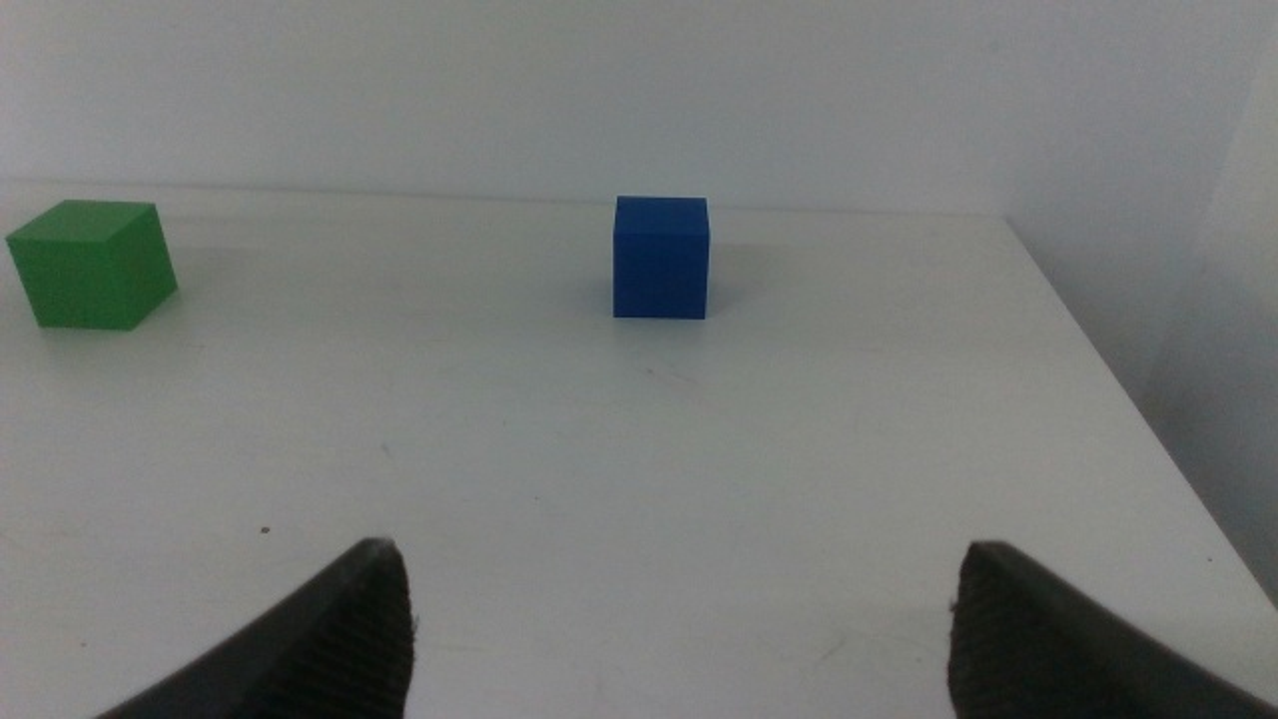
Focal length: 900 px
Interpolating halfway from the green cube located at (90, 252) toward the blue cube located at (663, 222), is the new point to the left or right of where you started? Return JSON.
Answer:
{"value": "right"}
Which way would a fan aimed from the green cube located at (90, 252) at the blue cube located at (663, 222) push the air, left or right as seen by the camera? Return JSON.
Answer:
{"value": "right"}
